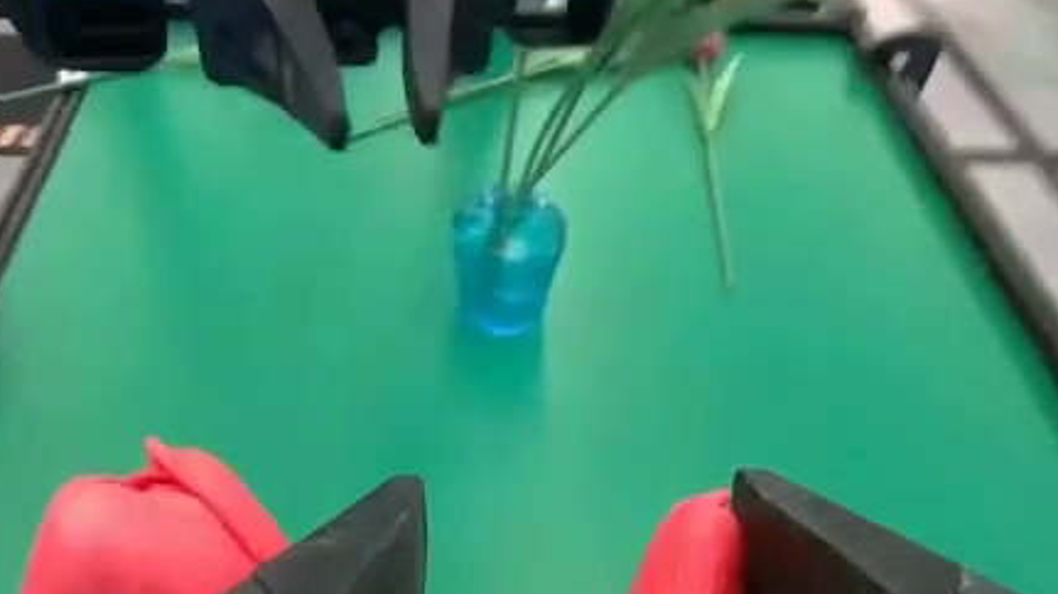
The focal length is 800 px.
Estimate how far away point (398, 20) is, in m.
0.262
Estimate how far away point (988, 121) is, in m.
2.273
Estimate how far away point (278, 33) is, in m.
0.207
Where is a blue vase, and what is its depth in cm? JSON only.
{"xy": [509, 231], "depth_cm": 47.9}
